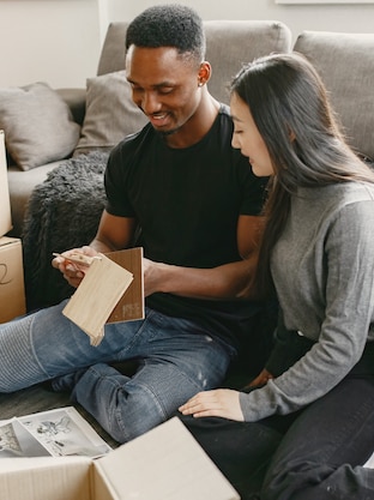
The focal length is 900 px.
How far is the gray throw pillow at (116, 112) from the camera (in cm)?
289.5
